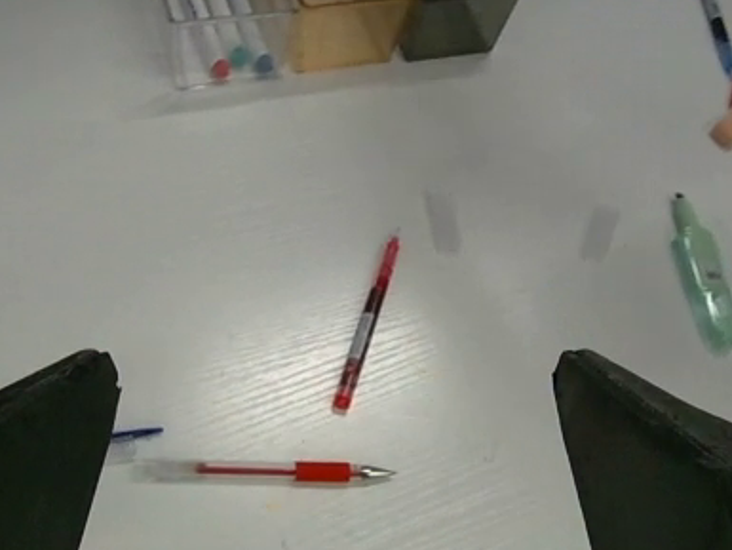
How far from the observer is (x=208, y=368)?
16.05 inches

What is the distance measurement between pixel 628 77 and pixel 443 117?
0.165 metres

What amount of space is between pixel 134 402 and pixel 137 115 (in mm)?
190

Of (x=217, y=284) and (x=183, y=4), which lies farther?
(x=183, y=4)

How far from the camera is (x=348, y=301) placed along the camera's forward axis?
1.453 feet

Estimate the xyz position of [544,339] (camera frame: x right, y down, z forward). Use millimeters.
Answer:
(110, 40, 457)

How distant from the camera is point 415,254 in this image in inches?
18.37

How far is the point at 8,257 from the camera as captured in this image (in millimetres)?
414

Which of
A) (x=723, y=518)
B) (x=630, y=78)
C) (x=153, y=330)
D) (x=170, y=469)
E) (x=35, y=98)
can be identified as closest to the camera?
(x=723, y=518)

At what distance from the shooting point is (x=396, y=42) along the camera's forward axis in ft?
1.704

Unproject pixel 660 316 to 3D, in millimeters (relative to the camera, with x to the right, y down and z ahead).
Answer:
(191, 27, 481)

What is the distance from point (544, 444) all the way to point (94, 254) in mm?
280

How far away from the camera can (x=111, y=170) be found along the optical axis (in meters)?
0.452

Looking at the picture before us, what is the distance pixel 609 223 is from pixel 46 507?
0.451 m

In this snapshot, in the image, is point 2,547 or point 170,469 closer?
point 2,547

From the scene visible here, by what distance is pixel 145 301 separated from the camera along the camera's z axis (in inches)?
16.45

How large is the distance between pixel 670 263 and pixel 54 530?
0.463m

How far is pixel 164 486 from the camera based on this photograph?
37.5 centimetres

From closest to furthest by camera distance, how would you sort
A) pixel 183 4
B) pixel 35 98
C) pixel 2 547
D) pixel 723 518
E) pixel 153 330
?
pixel 723 518, pixel 2 547, pixel 153 330, pixel 35 98, pixel 183 4

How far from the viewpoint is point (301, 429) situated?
40.3 cm

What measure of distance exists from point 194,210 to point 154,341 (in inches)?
3.45

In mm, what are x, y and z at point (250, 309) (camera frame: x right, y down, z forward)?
(-67, 20, 429)

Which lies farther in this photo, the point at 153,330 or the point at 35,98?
the point at 35,98
